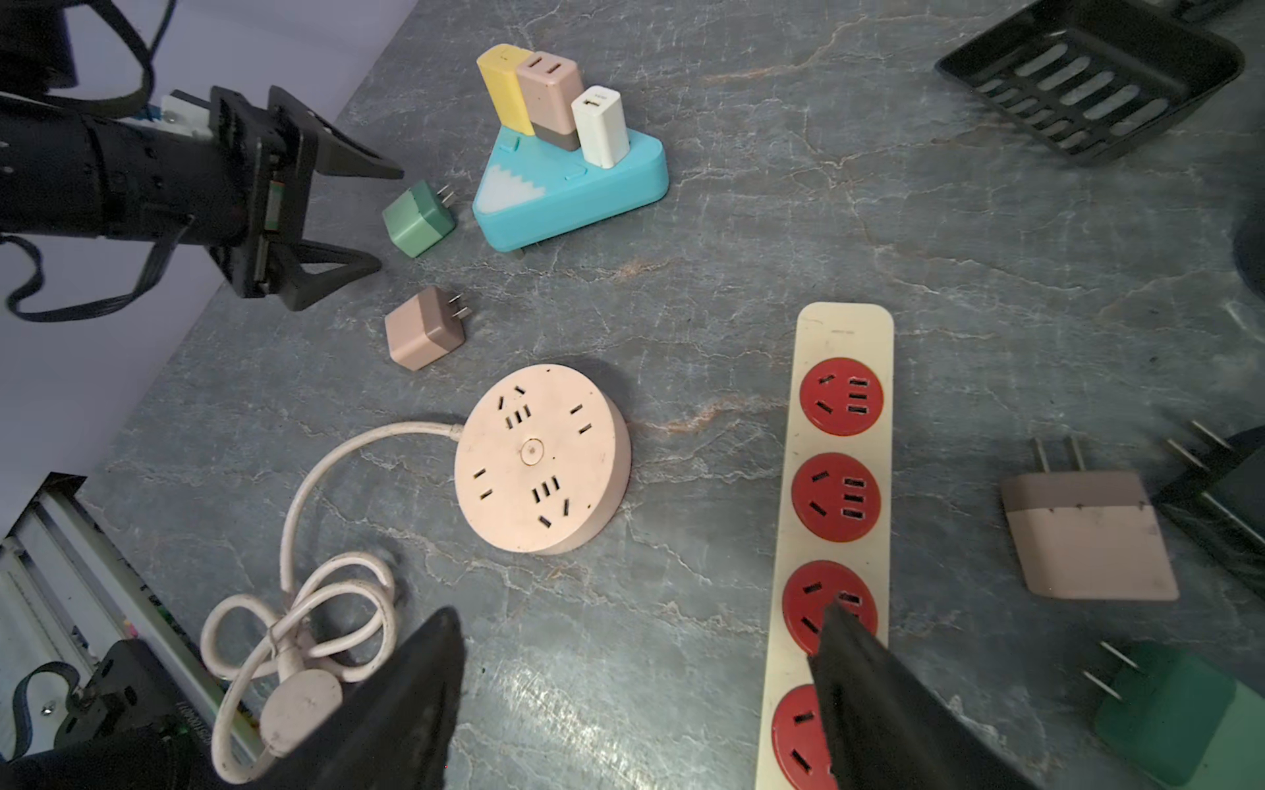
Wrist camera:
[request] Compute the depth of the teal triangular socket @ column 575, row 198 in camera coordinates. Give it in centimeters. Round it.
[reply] Around 29 centimeters.
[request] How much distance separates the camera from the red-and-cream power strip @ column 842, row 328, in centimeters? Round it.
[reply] That's 23 centimeters.
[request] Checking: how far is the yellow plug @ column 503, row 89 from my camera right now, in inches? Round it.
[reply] The yellow plug @ column 503, row 89 sits about 12 inches away.
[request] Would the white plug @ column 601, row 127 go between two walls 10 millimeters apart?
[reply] no
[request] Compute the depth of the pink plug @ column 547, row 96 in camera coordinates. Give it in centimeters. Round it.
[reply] Estimated at 28 centimeters.
